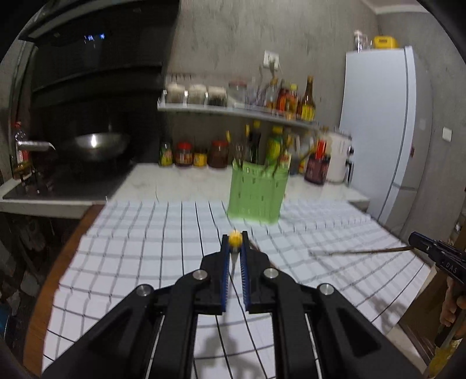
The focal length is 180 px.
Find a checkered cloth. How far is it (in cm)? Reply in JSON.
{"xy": [151, 242], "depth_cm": 32.4}
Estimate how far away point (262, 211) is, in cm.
45.1
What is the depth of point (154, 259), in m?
0.29
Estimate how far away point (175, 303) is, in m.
0.06
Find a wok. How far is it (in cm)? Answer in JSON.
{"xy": [114, 144], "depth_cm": 54.0}
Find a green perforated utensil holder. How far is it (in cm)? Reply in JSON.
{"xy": [256, 191], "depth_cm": 42.9}
